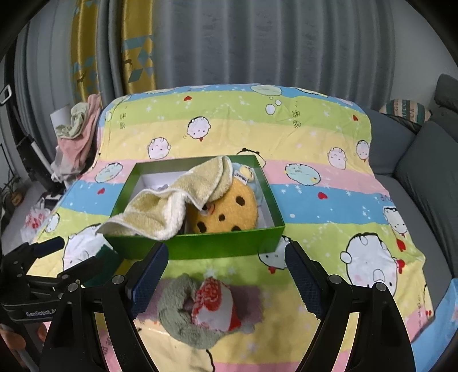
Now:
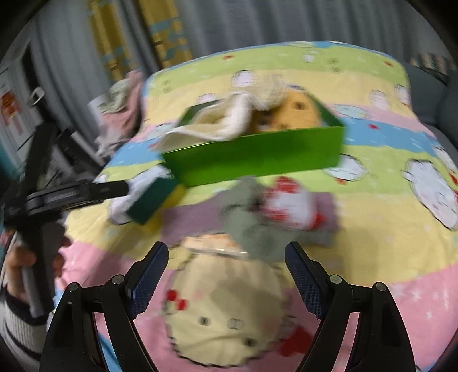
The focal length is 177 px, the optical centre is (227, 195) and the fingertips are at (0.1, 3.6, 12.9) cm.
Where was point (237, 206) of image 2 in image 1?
[171, 308]
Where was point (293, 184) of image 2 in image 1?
[216, 300]
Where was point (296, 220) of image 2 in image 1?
[218, 327]
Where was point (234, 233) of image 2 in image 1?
[170, 329]
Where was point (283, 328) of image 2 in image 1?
out of view
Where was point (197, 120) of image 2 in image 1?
[139, 202]
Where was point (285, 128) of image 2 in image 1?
[223, 219]
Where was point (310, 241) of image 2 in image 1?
[234, 332]
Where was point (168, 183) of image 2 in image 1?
[113, 257]
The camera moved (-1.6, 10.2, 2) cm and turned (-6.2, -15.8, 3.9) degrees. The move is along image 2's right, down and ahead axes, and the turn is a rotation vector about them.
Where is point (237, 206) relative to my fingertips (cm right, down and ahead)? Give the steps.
In image 1: (171, 308)
Lens distortion: too large to triangulate
Depth ≈ 16.9 cm
Right of the camera = (x - centre x) · depth / focal length = (237 - 227) · 16.9 / 177 = 1.0 cm
Down from the camera = (y - centre y) · depth / focal length = (206 - 195) · 16.9 / 177 = 1.1 cm
From the fingertips = (right, down, depth) - fingertips = (1.0, 1.1, 16.9) - (0.1, 3.6, 12.9) = (0.9, -2.5, 4.0) cm
Between the fingers? no
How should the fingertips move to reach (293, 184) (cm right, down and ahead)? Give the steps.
In image 1: (216, 300)
Lens distortion: too large to triangulate
Depth ≈ 15.3 cm
Right of the camera ≈ 6.0 cm
Down from the camera ≈ -1.0 cm
From the fingertips = (right, down, depth) - fingertips = (6.0, -1.0, 15.3) - (0.1, 3.6, 12.9) = (5.9, -4.6, 2.4) cm
Between the fingers? no
